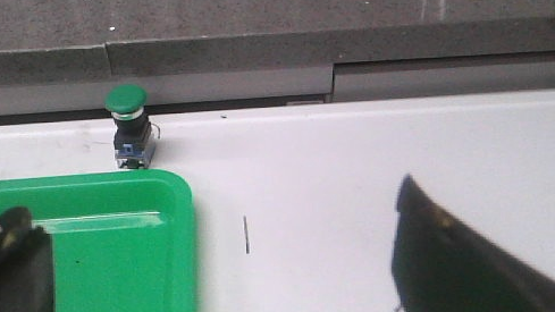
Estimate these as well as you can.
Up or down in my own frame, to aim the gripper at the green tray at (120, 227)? Down
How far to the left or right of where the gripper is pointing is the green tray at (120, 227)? 7.7 cm to the left
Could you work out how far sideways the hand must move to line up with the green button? 7.6 cm to the left
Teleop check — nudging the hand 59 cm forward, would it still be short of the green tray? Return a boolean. False
